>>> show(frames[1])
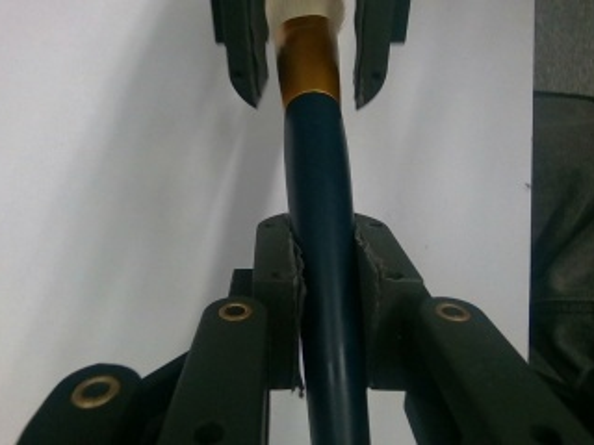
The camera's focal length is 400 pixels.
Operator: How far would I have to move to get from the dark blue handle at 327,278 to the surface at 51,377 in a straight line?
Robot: About 150 mm.
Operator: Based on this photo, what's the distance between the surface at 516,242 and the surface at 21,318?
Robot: About 226 mm.
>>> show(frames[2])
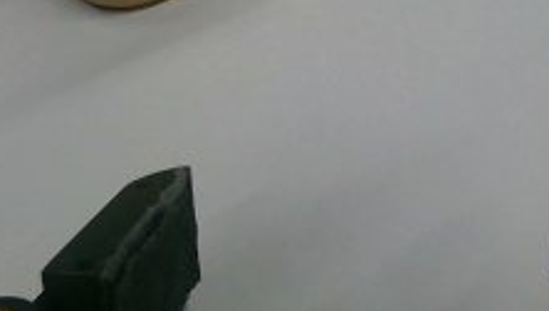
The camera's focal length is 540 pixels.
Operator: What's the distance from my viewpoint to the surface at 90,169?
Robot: About 193 mm.
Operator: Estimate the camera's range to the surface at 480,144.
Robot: About 191 mm.
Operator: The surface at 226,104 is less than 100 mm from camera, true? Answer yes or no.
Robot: No.
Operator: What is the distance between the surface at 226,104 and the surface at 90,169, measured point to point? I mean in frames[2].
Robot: About 53 mm.
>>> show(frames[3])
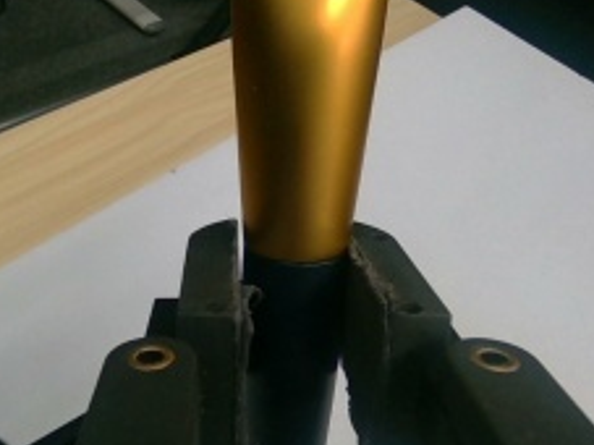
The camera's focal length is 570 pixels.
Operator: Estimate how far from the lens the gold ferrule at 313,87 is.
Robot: About 79 mm.
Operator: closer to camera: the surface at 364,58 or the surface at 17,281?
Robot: The surface at 364,58.
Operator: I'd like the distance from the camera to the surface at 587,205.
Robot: About 423 mm.
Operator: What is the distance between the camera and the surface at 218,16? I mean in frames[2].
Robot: About 239 mm.
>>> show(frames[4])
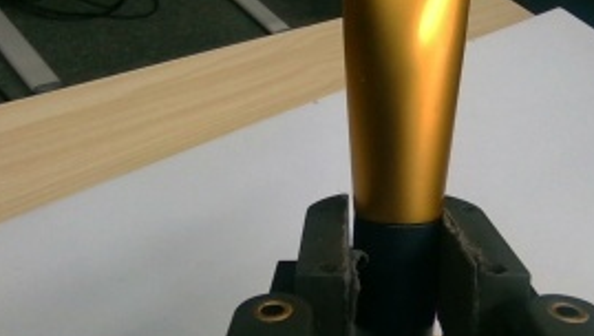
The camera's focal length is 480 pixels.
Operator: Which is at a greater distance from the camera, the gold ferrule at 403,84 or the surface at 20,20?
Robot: The surface at 20,20.
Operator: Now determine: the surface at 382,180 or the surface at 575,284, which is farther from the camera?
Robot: The surface at 575,284.
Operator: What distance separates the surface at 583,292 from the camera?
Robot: About 250 mm.
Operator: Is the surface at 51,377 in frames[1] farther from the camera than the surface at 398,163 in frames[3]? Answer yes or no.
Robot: No.
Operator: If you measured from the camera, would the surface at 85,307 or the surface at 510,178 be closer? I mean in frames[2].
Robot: The surface at 85,307.
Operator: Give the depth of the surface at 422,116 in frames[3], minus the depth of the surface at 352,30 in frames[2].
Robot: 204 mm.
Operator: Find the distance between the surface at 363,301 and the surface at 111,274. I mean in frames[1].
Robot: About 139 mm.
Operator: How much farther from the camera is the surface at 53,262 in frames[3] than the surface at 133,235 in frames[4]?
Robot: 39 mm.
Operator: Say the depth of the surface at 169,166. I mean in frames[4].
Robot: About 256 mm.
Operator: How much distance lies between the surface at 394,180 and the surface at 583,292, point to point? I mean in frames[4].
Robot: About 230 mm.
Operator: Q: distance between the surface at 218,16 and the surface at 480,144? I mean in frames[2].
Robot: About 124 mm.
